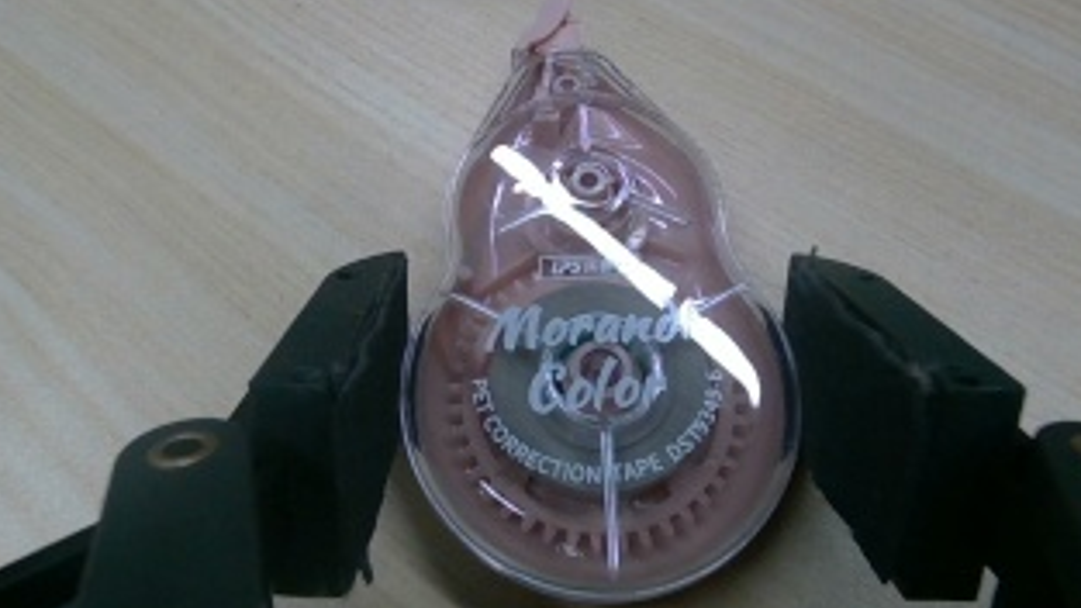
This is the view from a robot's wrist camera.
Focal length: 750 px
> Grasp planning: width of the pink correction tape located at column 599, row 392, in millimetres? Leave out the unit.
41
